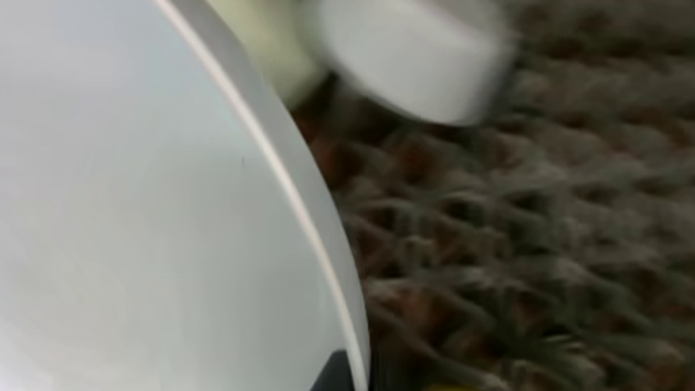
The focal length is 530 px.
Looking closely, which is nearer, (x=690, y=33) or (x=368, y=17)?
(x=368, y=17)

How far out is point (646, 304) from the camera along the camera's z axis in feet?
1.229

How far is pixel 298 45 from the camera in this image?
26.1 centimetres

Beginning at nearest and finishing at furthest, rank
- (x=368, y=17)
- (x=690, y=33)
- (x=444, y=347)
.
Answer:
1. (x=368, y=17)
2. (x=444, y=347)
3. (x=690, y=33)

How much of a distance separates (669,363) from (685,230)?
0.318 ft

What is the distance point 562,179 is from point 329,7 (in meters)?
0.210

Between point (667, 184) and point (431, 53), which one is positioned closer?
point (431, 53)

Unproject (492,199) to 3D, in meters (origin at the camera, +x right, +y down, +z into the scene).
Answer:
(0.100, 0.003, 0.366)

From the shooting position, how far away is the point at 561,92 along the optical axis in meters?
0.385

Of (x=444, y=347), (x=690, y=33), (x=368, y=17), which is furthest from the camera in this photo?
(x=690, y=33)

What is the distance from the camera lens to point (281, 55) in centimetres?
25.4

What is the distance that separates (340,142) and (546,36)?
0.175 m

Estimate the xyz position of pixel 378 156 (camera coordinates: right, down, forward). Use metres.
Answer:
(0.021, -0.026, 0.357)

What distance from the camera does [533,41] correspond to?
38.6 cm

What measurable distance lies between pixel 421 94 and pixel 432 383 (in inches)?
7.26

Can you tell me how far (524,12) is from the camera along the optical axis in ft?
1.262

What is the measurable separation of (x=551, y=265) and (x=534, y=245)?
0.69 inches

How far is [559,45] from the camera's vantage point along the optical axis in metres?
0.389

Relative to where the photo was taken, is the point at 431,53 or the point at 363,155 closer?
the point at 431,53

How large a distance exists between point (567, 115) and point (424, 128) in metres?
0.111

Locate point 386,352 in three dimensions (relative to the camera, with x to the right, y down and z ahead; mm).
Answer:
(26, 100, 342)

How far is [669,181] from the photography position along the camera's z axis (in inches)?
15.33

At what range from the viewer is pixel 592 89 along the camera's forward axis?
0.389 metres
